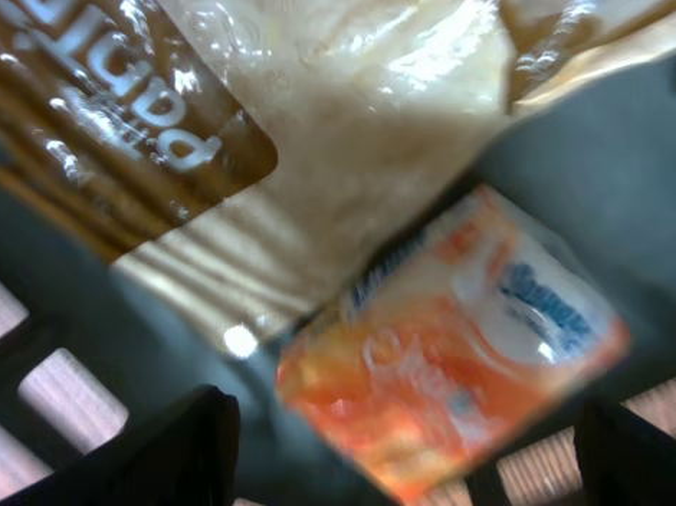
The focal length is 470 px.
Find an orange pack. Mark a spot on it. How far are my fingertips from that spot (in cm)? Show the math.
Where the fingertips would meet: pixel (396, 414), depth: about 9.5 cm
Orange pack: pixel (472, 331), depth: about 10.5 cm
Ahead = object depth - fingertip depth = 10.5 - 9.5 = 1.0 cm
Right of the fingertips: about 1.7 cm
Down from the fingertips: about -1.5 cm
Total distance = sqrt(ahead^2 + right^2 + down^2) = sqrt(1.0^2 + 1.7^2 + (-1.5)^2) = 2.5 cm
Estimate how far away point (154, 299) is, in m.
0.127
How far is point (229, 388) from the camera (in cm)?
14.3
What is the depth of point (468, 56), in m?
0.082
